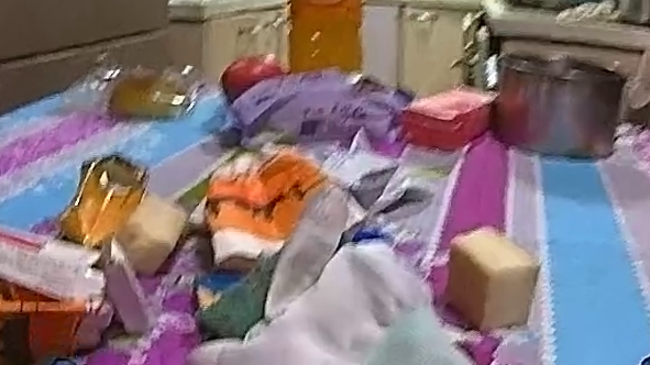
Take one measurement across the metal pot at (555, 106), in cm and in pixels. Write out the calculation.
True span ≈ 13.0 cm
Edges: (496, 98), (619, 113)
Span in pixels = √((619 - 496)² + (113 - 98)²) = 124 px
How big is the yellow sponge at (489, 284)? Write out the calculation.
True span ≈ 5.2 cm
Edges: (481, 328), (499, 232)
Span in pixels = √((499 - 481)² + (328 - 232)²) = 98 px
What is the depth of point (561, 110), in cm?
64.4
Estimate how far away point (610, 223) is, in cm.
48.9
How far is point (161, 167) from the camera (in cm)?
57.2
